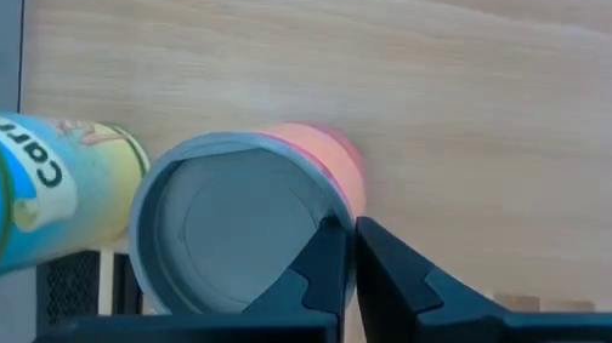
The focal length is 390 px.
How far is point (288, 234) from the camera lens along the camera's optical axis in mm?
111

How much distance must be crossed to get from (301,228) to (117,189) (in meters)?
0.115

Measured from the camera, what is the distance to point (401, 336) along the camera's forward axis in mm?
66

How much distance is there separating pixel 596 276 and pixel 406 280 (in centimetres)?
17.3

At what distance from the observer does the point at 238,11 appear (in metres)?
0.217

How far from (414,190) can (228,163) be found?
117 mm

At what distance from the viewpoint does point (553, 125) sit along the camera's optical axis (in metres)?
0.187

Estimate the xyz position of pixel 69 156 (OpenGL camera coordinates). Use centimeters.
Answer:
(-9.4, 0.6, -15.6)

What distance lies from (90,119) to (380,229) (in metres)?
0.203

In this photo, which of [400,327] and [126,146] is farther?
[126,146]

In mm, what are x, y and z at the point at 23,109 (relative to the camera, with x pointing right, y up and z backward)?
(-170, 37, -236)

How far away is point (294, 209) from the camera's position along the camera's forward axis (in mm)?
110

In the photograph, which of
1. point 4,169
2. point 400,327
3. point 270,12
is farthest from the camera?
point 270,12

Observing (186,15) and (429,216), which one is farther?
(186,15)

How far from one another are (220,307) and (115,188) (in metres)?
0.097

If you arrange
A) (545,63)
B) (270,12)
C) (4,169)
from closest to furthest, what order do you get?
(4,169) < (545,63) < (270,12)

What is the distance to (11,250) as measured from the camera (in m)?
0.134

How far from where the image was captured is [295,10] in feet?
0.694

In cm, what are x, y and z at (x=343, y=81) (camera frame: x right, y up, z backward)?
(1.9, 4.7, -20.6)

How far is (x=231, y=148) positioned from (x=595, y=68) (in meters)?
0.181

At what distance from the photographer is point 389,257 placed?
80 millimetres

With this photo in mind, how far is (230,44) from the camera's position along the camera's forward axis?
0.218m
